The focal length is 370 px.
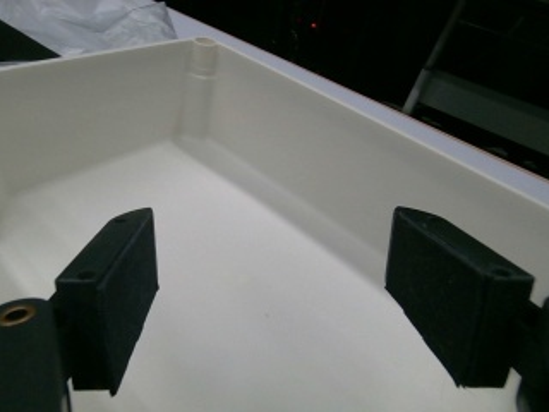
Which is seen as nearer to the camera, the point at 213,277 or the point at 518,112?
the point at 213,277

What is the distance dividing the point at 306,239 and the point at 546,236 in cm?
12.9

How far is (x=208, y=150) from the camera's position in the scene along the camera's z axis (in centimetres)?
31.2

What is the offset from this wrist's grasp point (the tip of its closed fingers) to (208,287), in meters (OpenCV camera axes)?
(-0.036, 0.040, 0.098)

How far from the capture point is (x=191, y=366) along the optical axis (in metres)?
0.174

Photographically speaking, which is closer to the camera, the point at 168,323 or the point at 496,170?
the point at 168,323

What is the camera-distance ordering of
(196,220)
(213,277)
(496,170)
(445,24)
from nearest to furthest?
(213,277)
(196,220)
(496,170)
(445,24)

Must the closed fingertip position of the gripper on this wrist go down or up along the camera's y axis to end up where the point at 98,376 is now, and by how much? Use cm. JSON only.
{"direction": "down", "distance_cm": 2.6}

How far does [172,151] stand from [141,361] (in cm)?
17.5

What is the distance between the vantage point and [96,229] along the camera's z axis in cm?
21.8

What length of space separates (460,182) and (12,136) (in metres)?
0.253

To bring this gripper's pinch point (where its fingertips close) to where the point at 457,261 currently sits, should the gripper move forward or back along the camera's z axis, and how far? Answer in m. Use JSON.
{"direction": "back", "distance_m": 0.034}

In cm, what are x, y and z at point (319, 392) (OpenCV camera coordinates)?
(2.1, 8.9, 18.0)

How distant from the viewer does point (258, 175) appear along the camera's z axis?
0.297m

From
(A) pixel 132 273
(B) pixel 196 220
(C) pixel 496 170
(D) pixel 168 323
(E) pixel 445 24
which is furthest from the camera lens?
(E) pixel 445 24

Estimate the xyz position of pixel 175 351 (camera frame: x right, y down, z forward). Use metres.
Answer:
(-0.048, 0.071, 0.178)

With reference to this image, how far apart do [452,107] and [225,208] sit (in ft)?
6.197

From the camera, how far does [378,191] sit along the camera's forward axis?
0.800 ft

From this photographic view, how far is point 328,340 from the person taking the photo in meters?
0.204

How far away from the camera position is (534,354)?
0.068 metres

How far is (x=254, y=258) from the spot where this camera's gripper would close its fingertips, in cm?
12.6

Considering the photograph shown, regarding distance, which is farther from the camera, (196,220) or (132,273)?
(196,220)

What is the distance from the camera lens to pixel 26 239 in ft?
0.660

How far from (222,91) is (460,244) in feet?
0.802

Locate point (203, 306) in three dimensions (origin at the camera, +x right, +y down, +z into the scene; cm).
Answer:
(-3.9, 5.5, 20.0)

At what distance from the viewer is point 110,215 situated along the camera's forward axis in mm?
231

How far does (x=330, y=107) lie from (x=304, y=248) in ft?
0.306
